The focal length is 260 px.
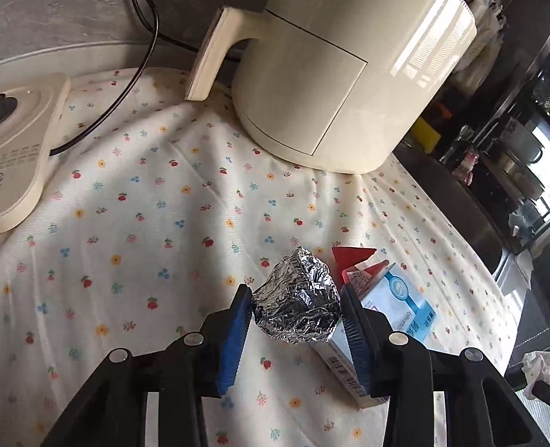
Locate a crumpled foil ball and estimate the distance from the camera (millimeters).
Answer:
[297, 310], 107 millimeters

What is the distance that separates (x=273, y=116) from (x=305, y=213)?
9.8 centimetres

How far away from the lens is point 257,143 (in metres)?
0.263

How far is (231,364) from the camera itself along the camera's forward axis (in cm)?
7.6

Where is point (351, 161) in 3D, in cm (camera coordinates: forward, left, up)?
(27.8, -8.5, 6.9)

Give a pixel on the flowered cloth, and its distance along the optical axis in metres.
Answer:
(125, 229), 0.160 metres

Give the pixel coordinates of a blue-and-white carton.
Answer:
[396,305]

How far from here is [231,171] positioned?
226mm

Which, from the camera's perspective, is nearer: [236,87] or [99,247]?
[99,247]

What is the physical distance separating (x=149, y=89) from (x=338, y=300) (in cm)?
30.1

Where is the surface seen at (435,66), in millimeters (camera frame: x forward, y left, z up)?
(189, -156, 158)

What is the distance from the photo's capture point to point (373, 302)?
17.0cm

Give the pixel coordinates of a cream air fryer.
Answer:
(350, 64)

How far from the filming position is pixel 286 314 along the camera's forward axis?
10.8 centimetres

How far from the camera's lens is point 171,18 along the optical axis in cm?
25.5

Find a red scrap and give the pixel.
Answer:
(352, 257)

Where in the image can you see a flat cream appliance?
(2, 144)

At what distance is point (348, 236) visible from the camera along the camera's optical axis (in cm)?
23.2

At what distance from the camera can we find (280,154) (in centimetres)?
25.9

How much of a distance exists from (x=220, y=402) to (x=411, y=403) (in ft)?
0.357

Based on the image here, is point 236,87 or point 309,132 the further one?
point 236,87

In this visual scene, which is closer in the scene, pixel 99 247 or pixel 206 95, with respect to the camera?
pixel 99 247

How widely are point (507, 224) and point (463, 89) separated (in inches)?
15.16
